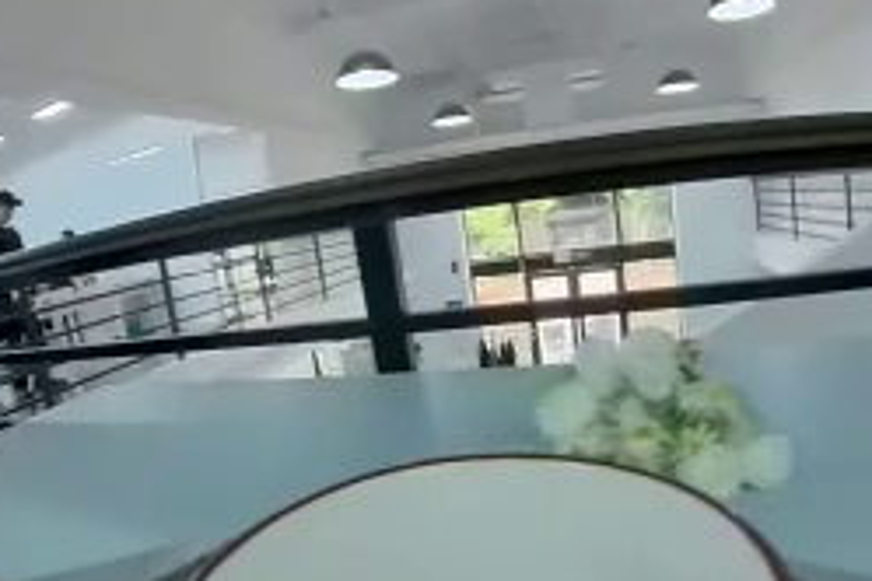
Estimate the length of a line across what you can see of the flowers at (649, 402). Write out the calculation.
Physical span ~ 15.0 cm
Edge pixels: (566, 378), (788, 442)
Apparent span = sqrt((788 - 566)**2 + (442 - 378)**2) = 231 px
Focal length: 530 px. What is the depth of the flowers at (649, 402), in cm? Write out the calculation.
Depth = focal length * physical span / apparent span = 530 * 15.0 / 231 = 34.4 cm
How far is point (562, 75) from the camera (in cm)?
597.4
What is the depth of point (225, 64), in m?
4.701
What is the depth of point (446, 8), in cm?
500.7
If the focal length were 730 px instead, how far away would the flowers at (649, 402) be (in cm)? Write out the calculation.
Depth = focal length * physical span / apparent span = 730 * 15.0 / 231 = 47.4 cm
